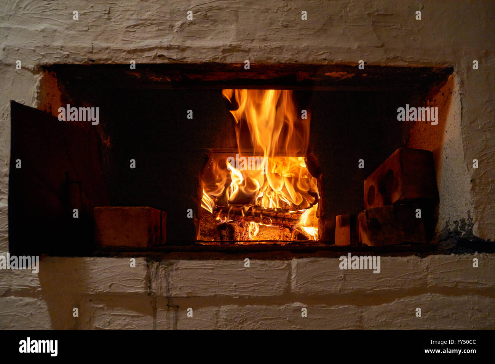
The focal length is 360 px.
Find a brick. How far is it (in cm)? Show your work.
Location: (289, 317)
Edge pixels: (217, 318), (359, 317)
Apparent size = √((359 - 217)² + (318 - 317)²) = 142 px
Actual size ≈ 23.4 cm
Depth = focal length · actual size / apparent size = 360 · 23.4 / 142 = 59.3 cm
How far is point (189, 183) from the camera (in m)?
0.86
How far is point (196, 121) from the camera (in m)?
0.86
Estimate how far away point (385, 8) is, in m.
0.65
